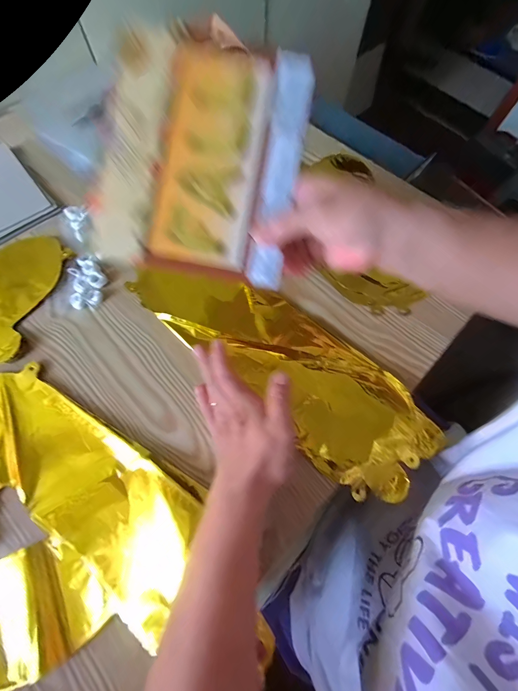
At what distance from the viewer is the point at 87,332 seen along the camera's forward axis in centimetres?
36.7

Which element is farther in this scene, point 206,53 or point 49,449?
point 49,449

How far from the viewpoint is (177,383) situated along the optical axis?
0.34 meters

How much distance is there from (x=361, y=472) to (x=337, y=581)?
154 mm

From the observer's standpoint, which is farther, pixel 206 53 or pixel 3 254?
pixel 3 254

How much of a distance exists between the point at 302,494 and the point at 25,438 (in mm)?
302

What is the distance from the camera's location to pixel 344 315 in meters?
0.38

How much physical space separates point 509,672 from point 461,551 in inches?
2.32

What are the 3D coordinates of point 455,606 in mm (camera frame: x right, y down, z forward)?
(125, 167, 186)

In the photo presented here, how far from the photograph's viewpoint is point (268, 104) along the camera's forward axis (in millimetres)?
238

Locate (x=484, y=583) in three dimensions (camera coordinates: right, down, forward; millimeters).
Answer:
(146, 154, 188)

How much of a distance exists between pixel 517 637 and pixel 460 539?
5.1cm

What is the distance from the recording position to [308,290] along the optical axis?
1.263ft

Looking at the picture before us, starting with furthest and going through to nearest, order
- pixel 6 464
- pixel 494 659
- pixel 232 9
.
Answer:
pixel 232 9 → pixel 6 464 → pixel 494 659

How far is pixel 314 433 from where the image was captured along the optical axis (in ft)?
1.05

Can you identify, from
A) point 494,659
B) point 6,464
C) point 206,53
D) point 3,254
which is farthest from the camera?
point 3,254

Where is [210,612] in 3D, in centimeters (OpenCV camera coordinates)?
(-3.0, 16.7, 18.1)

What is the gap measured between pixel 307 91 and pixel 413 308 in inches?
10.46

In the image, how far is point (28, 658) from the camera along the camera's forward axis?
0.24 metres

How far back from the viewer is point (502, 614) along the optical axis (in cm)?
17.6

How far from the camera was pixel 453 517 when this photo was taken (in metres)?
0.22

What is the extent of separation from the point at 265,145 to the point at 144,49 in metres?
0.13

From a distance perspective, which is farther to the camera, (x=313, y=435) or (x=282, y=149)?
(x=313, y=435)
